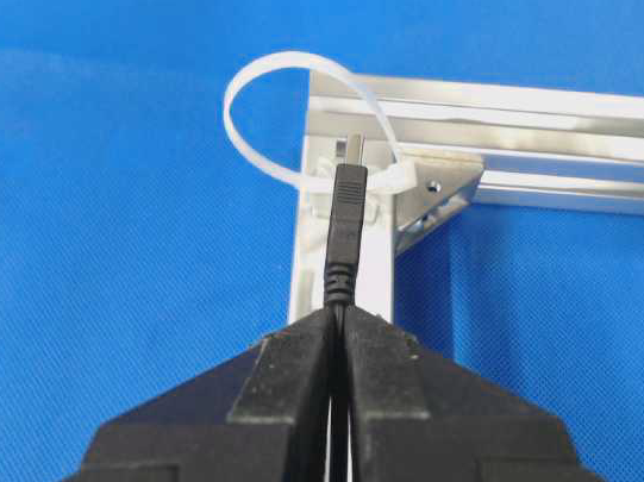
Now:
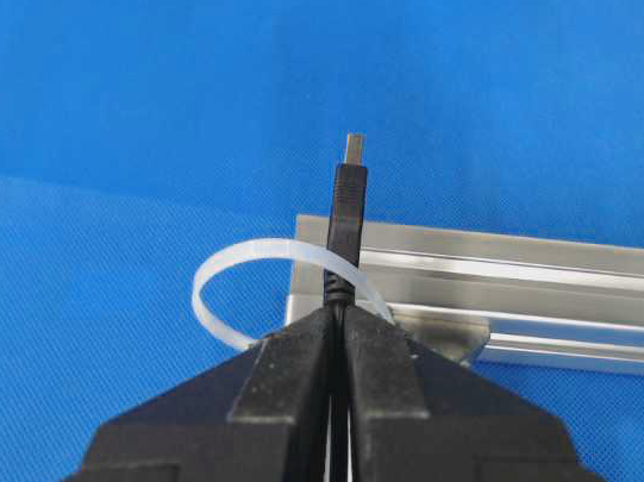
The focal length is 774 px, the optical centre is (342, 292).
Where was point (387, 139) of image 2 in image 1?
[393, 17]
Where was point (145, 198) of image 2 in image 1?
[175, 69]
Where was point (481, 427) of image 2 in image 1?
on the gripper
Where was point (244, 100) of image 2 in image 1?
out of view
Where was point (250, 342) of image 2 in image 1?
[276, 164]
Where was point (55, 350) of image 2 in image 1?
[102, 196]
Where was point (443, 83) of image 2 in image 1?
out of view
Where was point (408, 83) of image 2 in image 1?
out of view
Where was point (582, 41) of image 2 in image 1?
out of view
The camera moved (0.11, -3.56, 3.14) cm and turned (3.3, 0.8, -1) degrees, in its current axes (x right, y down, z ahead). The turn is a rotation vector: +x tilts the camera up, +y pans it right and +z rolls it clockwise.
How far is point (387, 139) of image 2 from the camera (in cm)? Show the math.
Same point in image 1: (393, 17)
Lens distortion: small
Corrected for the turn = (393, 17) rotated by (-3.3, -0.8, 1) degrees = (386, 67)
Parallax in y = 67 - 139 = -72 px
Pixels from centre = 67 - 292 = -225 px
Depth = (focal length × move down - pixels from centre × move ahead) / parallax = (774 × (-3.56) - (-225) × 3.14) / (-72) = (-2755.44 - (-706.5)) / (-72) = -2048.94 / (-72) = 28.5 cm
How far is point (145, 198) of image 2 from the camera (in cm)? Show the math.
Same point in image 1: (175, 69)
Lens distortion: small
Corrected for the turn = (175, 69) rotated by (-3.3, -0.8, 1) degrees = (170, 113)
Parallax in y = 113 - 198 = -85 px
Pixels from centre = 113 - 292 = -179 px
Depth = (focal length × move down - pixels from centre × move ahead) / parallax = (774 × (-3.56) - (-179) × 3.14) / (-85) = (-2755.44 - (-562.06)) / (-85) = -2193.38 / (-85) = 25.8 cm
